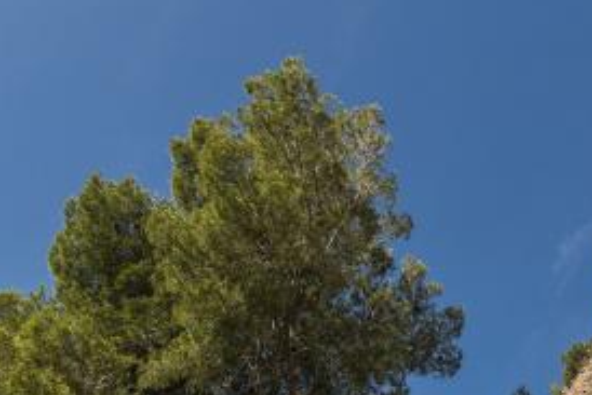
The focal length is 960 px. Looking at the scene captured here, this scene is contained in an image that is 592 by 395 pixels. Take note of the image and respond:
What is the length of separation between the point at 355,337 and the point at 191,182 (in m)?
3.47

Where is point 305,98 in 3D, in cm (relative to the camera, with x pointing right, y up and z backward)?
(13, 132, -1276)

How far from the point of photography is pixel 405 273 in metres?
13.1

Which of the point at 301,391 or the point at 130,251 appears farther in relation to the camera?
the point at 130,251

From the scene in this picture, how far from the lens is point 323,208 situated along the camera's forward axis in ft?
40.2

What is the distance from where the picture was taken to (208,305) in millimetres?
11317

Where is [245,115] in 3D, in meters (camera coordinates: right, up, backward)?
(-0.66, 1.08, -12.59)

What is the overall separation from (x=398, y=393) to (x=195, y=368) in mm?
2850

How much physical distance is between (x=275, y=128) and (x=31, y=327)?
403cm

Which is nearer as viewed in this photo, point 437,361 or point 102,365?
point 102,365

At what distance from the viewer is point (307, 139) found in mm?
12495

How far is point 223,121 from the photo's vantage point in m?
13.3

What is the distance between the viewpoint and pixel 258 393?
11.8 meters

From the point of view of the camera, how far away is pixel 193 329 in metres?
11.4

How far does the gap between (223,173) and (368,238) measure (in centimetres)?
217

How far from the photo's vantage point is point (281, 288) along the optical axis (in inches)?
460

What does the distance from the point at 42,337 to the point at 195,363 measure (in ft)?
6.01

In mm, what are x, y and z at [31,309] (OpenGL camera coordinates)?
(-3666, -1561, -13385)

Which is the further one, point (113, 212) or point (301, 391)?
point (113, 212)

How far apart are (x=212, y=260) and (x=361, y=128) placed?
9.79 ft

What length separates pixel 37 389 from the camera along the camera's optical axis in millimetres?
9363
